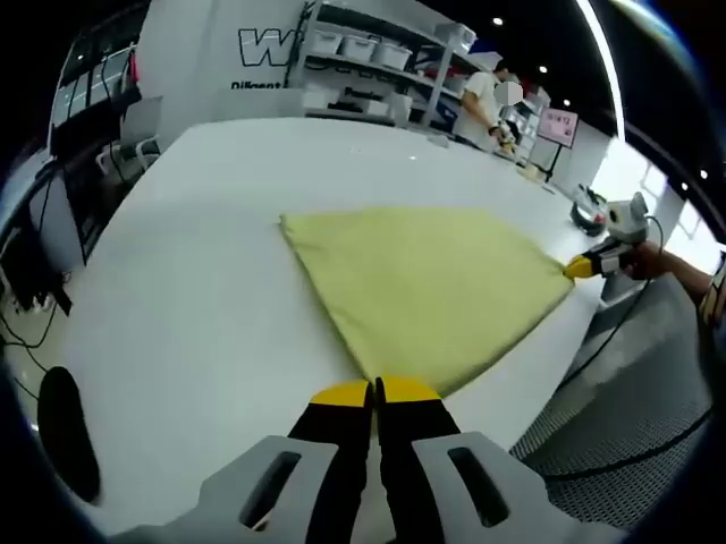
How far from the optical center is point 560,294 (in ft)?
0.835

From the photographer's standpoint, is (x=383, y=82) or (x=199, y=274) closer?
(x=199, y=274)

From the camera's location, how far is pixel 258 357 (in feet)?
0.442

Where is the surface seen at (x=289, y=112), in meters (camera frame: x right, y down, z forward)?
(-0.377, -0.765, 0.931)

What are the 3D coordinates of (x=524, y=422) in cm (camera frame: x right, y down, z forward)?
(11.7, 11.3, 12.5)

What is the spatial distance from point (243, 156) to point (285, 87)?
2.356m

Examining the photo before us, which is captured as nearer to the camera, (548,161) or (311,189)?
(311,189)

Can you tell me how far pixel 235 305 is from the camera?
158 millimetres

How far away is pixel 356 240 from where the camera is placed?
0.243m

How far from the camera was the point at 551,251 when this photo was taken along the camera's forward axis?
36.9 centimetres

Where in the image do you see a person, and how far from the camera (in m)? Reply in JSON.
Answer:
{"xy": [482, 108], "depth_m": 1.203}

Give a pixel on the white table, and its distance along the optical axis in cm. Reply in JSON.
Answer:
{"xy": [193, 295], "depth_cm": 15.4}

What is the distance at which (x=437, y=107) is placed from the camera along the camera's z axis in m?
2.771

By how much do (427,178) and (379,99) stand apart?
279.4 centimetres

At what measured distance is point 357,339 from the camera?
15.5 cm

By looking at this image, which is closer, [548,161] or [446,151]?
[446,151]

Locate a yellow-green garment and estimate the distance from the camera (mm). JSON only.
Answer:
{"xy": [425, 283], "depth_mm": 210}

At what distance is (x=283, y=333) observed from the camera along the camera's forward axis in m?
0.152

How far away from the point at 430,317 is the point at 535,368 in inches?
4.50

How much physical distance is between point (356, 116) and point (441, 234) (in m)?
2.165
